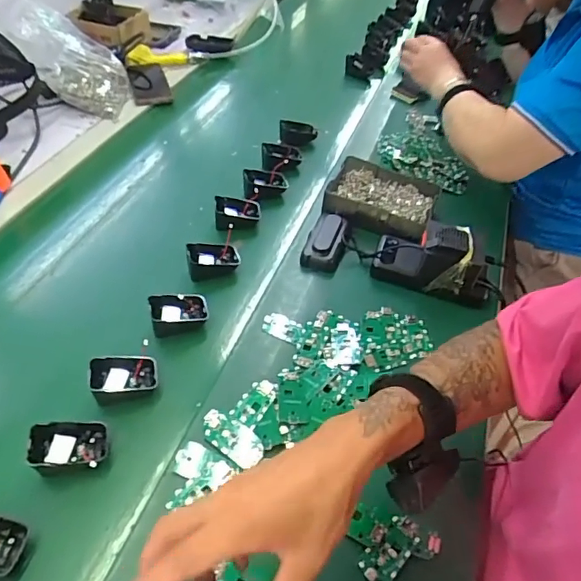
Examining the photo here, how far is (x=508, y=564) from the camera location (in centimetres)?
47.3

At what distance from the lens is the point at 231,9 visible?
4.464ft

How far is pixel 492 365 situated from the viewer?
42.1cm

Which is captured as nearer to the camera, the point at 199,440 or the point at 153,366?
the point at 199,440

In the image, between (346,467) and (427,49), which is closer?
(346,467)

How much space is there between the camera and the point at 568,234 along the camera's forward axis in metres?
0.887

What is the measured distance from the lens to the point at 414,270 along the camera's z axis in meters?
0.673

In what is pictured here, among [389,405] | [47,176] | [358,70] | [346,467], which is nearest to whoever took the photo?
[346,467]

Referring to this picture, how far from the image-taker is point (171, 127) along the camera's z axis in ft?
3.321

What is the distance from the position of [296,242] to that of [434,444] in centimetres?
40.0

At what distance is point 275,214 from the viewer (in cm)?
79.4

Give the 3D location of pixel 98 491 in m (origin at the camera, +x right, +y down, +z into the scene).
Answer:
(-0.186, 0.195, 0.488)

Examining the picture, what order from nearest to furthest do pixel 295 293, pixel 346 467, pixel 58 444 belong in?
1. pixel 346 467
2. pixel 58 444
3. pixel 295 293

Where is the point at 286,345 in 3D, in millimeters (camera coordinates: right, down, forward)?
(-5, 65, 601)

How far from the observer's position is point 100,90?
0.949 metres

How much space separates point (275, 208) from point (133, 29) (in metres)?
0.642

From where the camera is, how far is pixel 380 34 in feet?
4.348

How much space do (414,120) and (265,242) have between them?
1.606ft

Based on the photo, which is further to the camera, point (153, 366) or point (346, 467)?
point (153, 366)

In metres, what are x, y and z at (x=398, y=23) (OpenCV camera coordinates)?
(0.297, -0.736, 1.390)

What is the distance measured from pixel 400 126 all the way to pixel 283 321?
0.570 meters

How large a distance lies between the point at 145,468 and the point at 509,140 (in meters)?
0.655

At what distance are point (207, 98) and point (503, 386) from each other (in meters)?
0.913
